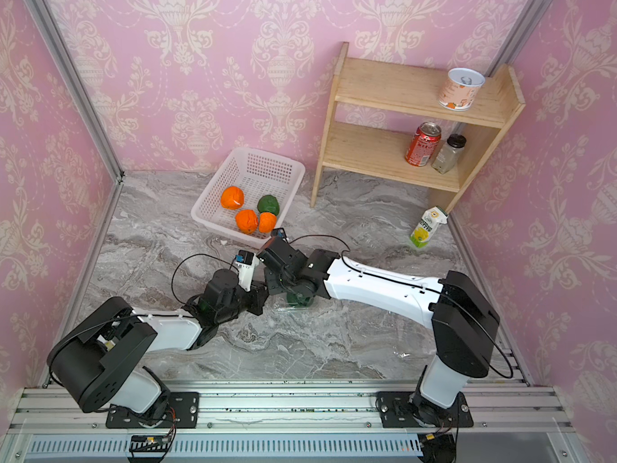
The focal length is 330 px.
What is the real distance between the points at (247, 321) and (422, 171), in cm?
63.5
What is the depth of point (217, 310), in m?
0.693
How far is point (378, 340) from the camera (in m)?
0.858
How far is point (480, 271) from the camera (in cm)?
102.8
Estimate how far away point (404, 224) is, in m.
1.086
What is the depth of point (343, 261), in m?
0.589
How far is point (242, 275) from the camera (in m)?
0.796
